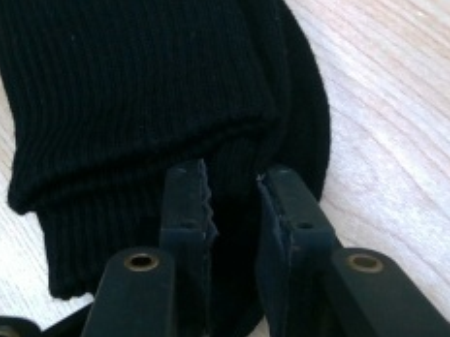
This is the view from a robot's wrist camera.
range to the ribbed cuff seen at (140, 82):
105 mm
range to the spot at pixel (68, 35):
111 mm
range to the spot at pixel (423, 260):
115 mm
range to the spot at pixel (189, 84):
103 mm
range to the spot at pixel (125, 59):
108 mm
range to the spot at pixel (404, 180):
118 mm
